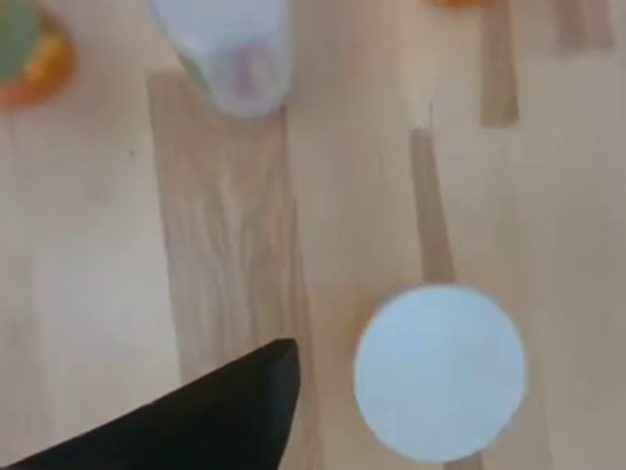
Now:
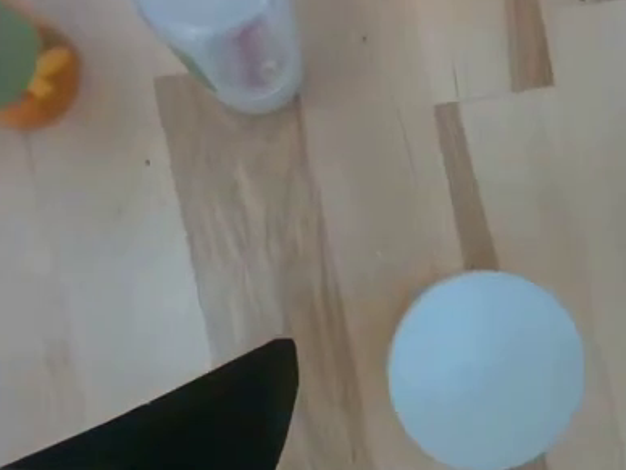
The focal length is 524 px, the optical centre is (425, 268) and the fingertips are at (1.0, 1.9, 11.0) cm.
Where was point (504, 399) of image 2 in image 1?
[456, 395]
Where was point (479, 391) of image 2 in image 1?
[436, 387]
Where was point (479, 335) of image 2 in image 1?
[441, 338]
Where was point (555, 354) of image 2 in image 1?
[504, 359]
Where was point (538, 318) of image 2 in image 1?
[492, 328]
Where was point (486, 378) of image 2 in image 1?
[443, 376]
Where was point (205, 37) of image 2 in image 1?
[212, 46]
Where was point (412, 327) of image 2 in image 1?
[379, 329]
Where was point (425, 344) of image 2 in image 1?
[393, 343]
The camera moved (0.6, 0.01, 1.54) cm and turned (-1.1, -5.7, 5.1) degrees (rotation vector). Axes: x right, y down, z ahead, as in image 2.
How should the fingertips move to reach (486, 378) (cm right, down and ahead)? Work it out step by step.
Same point in image 1: (443, 376)
Lens distortion: small
Without the rotation = (443, 376) rotated by (1.1, 5.7, -5.1) degrees = (504, 362)
Parallax in x = 504 - 486 = 18 px
Pixels from centre = 504 - 425 = 79 px
Depth = (focal length × move right - pixels from centre × move ahead) / parallax = (524 × 0.6 - 79 × 1.54) / 18 = (314.4 - 121.66) / 18 = 192.74 / 18 = 10.7 cm
Right of the camera = (x - centre x) × depth / focal length = (486 - 425) × 10.7 / 524 = 1.2 cm
Down from the camera = (y - centre y) × depth / focal length = (378 - 268) × 10.7 / 524 = 2.2 cm
Offset = (right, down, depth) - fingertips = (1.2, 2.2, 10.7) - (1.0, 1.9, 11.0) = (0.2, 0.3, -0.3) cm
If I closed now, would that point be between the fingertips? yes
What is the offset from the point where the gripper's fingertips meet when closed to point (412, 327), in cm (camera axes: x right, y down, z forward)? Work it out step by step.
Same point in image 1: (379, 329)
Lens distortion: small
Without the rotation = (379, 329) rotated by (1.1, 5.7, -5.1) degrees = (436, 320)
Parallax in x = 436 - 412 = 24 px
Pixels from centre = 436 - 425 = 11 px
Depth = (focal length × move right - pixels from centre × move ahead) / parallax = (524 × 0.6 - 11 × 1.54) / 24 = (314.4 - 16.94) / 24 = 297.46 / 24 = 12.4 cm
Right of the camera = (x - centre x) × depth / focal length = (412 - 425) × 12.4 / 524 = -0.3 cm
Down from the camera = (y - centre y) × depth / focal length = (327 - 268) × 12.4 / 524 = 1.4 cm
Offset = (right, down, depth) - fingertips = (-0.3, 1.4, 12.4) - (1.0, 1.9, 11.0) = (-1.3, -0.5, 1.4) cm
If I closed now, would that point be between the fingertips? no
